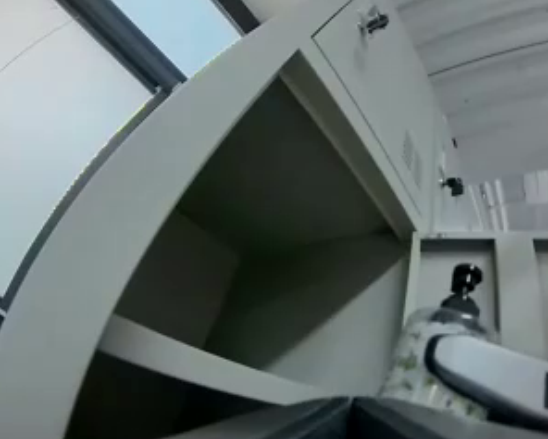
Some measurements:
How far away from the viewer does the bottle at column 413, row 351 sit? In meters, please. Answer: 0.131 meters
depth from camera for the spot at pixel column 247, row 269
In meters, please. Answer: 0.565 meters
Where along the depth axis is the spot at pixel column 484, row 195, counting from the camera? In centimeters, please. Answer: 387.2 centimeters
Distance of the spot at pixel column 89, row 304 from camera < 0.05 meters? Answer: No
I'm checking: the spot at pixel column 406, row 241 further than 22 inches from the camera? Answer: No
